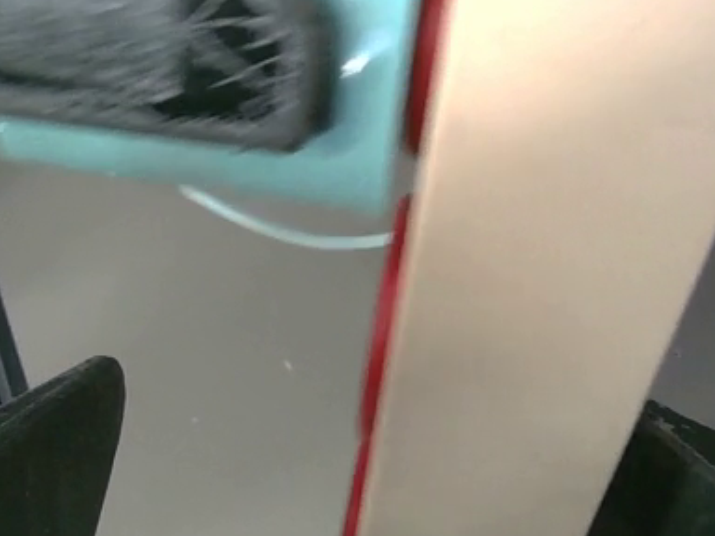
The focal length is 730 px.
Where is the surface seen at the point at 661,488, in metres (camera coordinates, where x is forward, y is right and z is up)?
(0.100, 0.042, -0.030)

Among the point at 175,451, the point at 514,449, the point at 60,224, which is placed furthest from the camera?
the point at 60,224

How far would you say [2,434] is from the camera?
10.0 centimetres

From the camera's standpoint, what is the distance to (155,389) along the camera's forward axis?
0.302 meters

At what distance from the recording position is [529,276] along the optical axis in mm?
72

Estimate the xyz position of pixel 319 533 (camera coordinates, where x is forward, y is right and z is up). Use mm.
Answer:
(266, -14, -97)

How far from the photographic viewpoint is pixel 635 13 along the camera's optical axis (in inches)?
2.32

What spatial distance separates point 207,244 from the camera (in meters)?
0.285

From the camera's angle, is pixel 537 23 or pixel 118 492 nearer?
pixel 537 23

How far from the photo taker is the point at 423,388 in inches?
3.12

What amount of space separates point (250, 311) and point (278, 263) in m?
0.023

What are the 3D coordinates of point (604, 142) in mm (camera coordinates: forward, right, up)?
(64, 22, 11)

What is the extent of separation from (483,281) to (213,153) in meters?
0.029

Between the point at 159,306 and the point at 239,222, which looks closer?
the point at 239,222

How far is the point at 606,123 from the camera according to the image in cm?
6.4

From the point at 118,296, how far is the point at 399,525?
0.805 ft

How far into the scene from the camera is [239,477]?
282mm

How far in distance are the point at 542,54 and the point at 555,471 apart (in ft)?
0.155

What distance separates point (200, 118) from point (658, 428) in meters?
0.078

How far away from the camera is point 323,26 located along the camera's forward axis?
6.1 cm

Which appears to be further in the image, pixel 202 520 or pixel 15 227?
pixel 15 227

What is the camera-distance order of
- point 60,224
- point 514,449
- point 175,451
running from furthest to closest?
point 60,224
point 175,451
point 514,449
